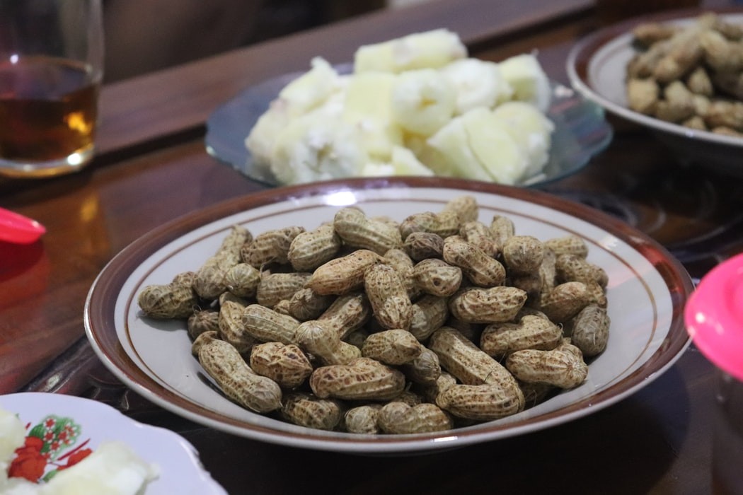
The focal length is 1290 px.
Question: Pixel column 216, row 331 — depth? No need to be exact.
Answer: It's 475 millimeters away.

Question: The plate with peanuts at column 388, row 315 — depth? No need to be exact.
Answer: It's 451 millimeters away.

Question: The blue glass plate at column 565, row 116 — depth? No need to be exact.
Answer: It's 671 millimeters away.

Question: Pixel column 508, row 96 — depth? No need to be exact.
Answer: It's 669 millimeters away.

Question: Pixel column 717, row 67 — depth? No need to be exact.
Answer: It's 666 millimeters away.

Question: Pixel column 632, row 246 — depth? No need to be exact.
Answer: It's 497 millimeters away.

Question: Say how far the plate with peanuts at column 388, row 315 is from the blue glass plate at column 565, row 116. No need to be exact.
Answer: 257 millimeters

